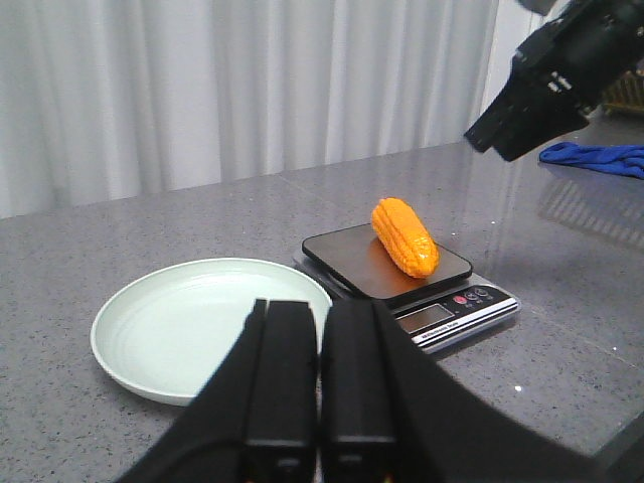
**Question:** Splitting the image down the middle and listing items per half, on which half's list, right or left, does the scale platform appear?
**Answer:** Right

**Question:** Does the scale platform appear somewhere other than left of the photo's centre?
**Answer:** Yes

